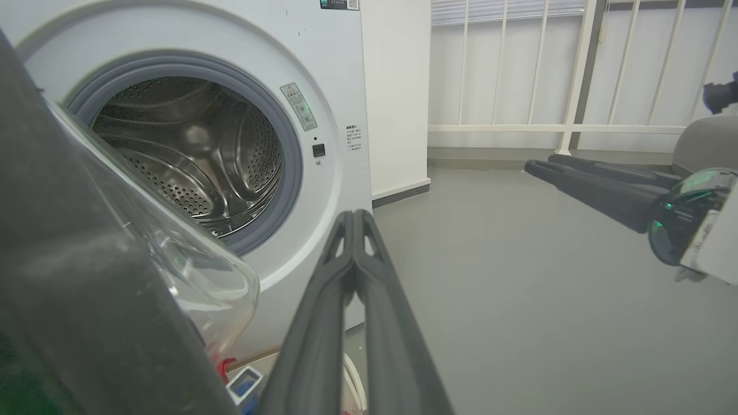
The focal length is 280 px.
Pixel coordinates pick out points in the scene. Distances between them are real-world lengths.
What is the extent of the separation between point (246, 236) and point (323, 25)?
0.381 metres

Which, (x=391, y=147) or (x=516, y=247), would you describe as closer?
(x=516, y=247)

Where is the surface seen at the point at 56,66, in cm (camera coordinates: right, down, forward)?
(-38.0, -16.3, 32.1)

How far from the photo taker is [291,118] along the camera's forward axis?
0.479 m

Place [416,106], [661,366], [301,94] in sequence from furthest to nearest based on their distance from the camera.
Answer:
[416,106], [661,366], [301,94]

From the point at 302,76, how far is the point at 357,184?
219 mm

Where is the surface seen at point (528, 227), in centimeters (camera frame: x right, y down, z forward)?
(65.8, 11.5, 113.1)

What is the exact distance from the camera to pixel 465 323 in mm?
731

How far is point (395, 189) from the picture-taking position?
1.380 m

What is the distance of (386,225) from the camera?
1.207m

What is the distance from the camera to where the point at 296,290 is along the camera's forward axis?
57.8 cm

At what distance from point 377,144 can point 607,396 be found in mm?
1053

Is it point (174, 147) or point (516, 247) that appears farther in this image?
point (516, 247)

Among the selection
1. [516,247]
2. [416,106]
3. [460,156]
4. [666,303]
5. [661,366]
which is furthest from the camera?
[460,156]

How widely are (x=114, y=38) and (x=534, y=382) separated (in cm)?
92.7

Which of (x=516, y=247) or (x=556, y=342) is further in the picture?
(x=516, y=247)

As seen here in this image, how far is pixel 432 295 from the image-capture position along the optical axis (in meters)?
0.828

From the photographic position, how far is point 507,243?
1.037 meters

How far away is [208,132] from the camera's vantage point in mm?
750

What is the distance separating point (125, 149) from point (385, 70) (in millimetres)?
914

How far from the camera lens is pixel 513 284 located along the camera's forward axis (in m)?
0.843

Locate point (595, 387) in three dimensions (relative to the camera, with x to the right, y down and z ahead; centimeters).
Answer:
(47.8, 39.3, 55.5)

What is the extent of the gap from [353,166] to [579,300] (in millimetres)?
751
